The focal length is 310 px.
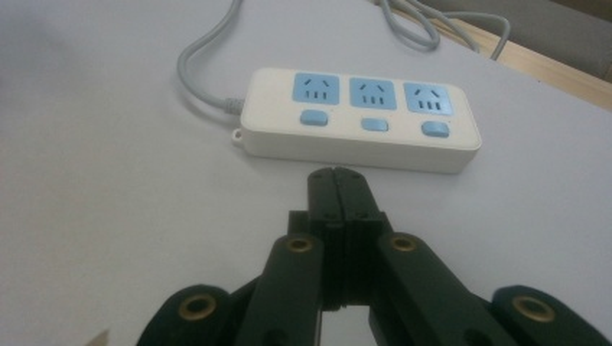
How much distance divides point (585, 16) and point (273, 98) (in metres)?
1.817

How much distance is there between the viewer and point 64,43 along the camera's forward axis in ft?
0.972

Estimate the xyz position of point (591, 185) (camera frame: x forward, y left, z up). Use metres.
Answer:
(0.235, -0.215, -0.009)

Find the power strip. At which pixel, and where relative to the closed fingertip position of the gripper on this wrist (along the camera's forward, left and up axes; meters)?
(358, 118), offset (0.106, -0.028, 0.044)

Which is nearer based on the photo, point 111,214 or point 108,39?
point 111,214

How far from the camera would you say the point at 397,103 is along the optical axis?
231 mm

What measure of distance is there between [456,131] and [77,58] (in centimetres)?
33.1

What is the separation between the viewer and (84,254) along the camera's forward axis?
18.0 cm

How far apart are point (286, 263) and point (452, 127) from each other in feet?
0.634

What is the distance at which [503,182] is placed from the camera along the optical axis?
231 millimetres

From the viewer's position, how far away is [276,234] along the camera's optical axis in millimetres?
195

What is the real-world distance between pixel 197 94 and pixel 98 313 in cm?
15.6

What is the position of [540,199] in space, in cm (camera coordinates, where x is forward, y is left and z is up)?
(22.4, -16.9, -1.9)

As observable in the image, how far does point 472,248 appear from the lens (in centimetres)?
19.8

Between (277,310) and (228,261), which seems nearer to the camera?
(277,310)

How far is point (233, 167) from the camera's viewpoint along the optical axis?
0.732 feet

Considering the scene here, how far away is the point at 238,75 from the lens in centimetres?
28.4

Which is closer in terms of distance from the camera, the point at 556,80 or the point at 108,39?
the point at 108,39
